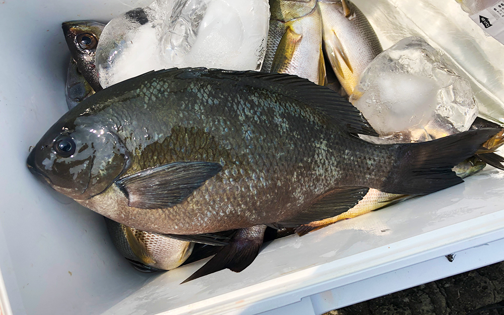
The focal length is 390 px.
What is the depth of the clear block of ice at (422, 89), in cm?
41.0
